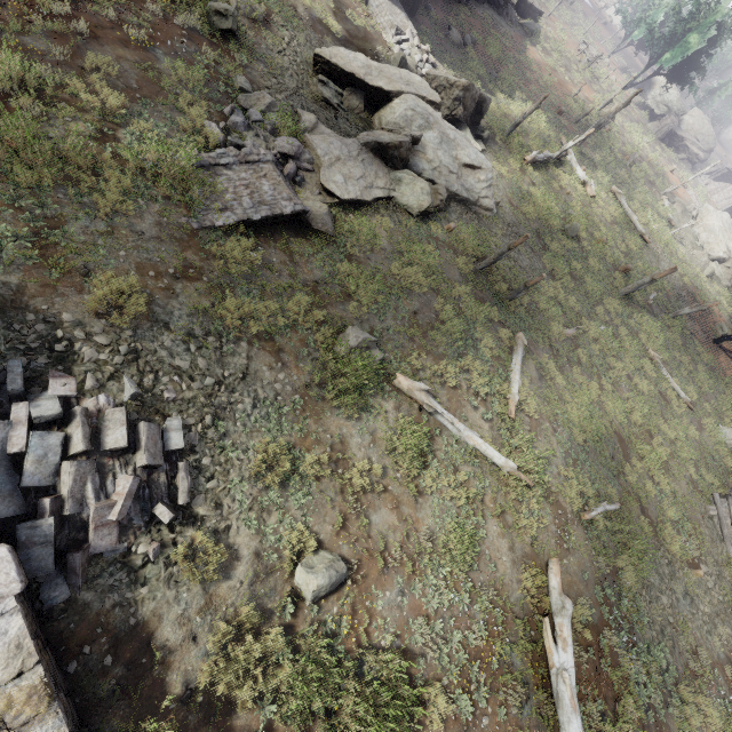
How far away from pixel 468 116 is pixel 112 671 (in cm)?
2499

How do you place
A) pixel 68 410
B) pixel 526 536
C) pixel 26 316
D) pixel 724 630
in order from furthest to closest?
1. pixel 724 630
2. pixel 526 536
3. pixel 26 316
4. pixel 68 410

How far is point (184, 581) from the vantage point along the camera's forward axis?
588cm

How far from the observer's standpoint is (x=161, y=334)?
7.11 meters

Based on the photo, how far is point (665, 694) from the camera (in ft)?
32.2

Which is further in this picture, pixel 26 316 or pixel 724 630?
pixel 724 630

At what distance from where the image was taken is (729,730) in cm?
1082

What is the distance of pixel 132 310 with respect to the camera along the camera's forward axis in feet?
21.9

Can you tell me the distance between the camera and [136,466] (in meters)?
5.80

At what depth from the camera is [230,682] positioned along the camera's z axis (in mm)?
5637

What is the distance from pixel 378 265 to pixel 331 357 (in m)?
4.08

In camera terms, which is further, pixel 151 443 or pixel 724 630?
pixel 724 630

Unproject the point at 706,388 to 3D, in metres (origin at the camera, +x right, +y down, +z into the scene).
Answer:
(21.57, 1.41, 23.20)

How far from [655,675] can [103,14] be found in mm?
22414

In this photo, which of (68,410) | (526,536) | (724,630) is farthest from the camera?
(724,630)

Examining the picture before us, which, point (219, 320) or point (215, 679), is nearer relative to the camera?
point (215, 679)

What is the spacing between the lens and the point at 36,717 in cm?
399

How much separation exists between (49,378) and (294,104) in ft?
40.9

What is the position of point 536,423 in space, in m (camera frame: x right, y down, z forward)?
(5.56, 1.88, 11.89)

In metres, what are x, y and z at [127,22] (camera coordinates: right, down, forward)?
(-6.42, -9.25, 9.85)

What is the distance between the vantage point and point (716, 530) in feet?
53.0

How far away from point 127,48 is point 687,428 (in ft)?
86.9

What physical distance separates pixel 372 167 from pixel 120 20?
7.94 meters
